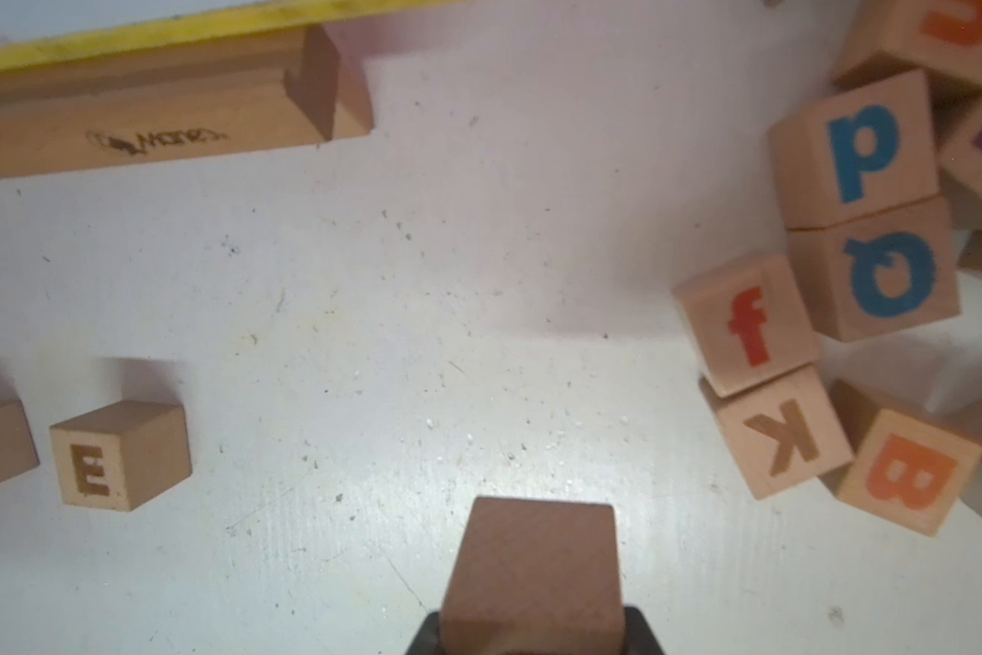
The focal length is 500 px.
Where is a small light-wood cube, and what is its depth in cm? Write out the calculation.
Position in the image: (534, 618)
Opposite edges: (441, 612), (624, 631)
Size in pixels = √((624 - 441)² + (631 - 612)²) = 184 px
Real size ≈ 2.9 cm
Distance from the camera = focal length × real size / size in pixels = 500 × 2.9 / 184 = 7.9 cm
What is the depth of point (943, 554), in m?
0.176
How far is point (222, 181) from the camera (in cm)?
18.7
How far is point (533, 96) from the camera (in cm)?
16.5
